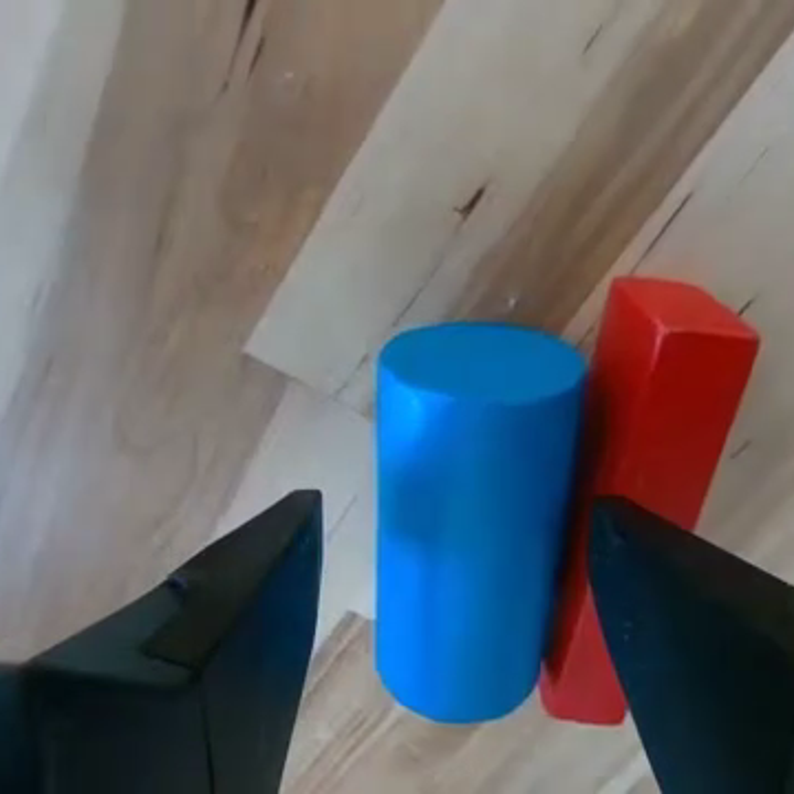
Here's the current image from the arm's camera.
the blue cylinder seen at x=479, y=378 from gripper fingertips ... 2.5 centimeters
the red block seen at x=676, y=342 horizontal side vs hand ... right
